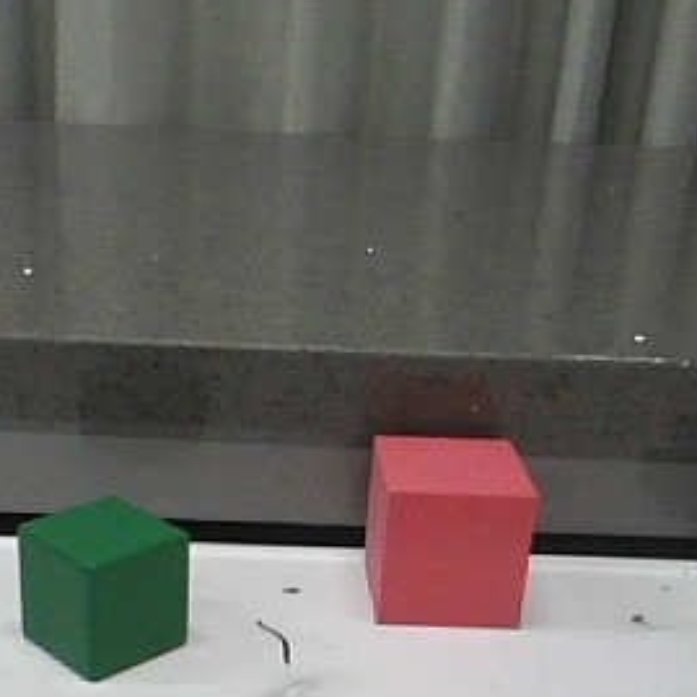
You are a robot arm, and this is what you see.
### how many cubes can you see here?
there are two cubes.

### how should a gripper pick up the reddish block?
grip it by two opposite sides

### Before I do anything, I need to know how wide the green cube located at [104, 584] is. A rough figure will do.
64 millimeters.

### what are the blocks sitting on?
a white surface

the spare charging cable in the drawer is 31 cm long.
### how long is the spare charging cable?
31 cm

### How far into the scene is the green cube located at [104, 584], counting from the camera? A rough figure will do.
464 millimeters.

